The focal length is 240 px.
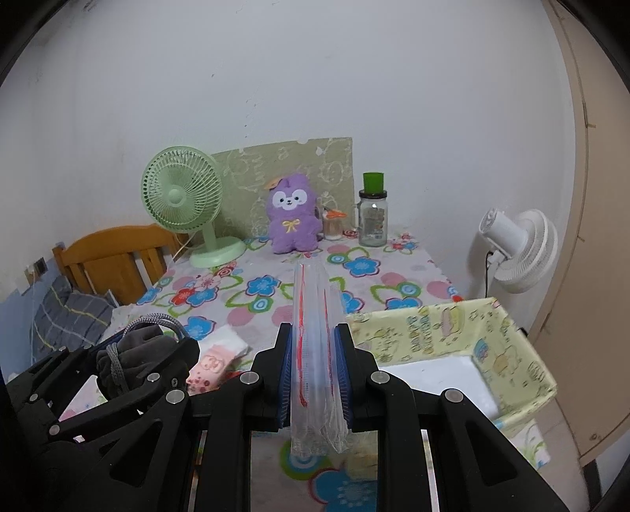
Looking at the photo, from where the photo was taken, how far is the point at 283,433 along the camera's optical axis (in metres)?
0.225

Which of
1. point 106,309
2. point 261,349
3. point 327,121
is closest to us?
point 261,349

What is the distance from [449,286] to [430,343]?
221 mm

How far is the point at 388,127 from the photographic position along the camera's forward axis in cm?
58.3

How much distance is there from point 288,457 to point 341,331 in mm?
194

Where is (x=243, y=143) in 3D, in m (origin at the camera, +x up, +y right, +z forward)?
(0.365, -0.201, 0.615)

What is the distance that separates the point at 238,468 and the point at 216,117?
2.529 ft

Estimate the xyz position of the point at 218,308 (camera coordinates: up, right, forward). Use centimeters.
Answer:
(-7.3, -18.3, 44.2)

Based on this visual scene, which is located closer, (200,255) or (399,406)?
(399,406)

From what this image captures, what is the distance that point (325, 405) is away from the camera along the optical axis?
0.085m

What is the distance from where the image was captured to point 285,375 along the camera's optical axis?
0.083m

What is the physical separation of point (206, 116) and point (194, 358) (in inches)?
28.04

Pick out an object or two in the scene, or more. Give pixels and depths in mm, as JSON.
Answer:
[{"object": "white fan", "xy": [516, 248], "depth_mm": 544}, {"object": "yellow patterned fabric box", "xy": [508, 347], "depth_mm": 192}]

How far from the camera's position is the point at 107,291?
81.3 cm

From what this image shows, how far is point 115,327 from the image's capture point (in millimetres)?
526

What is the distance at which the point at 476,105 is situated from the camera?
50.7cm

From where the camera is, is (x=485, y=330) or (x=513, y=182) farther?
(x=513, y=182)

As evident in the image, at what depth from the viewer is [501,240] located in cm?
56.1
